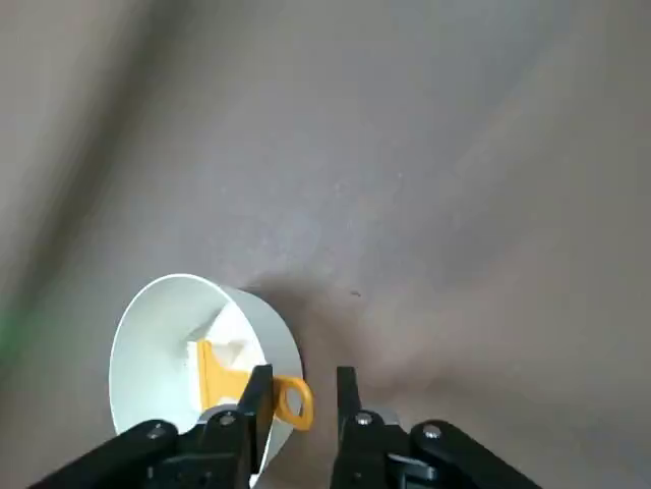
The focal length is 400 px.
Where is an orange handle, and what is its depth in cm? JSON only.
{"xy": [301, 422], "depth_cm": 14.5}
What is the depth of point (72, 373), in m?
0.327
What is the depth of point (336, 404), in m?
0.206
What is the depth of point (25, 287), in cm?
37.4
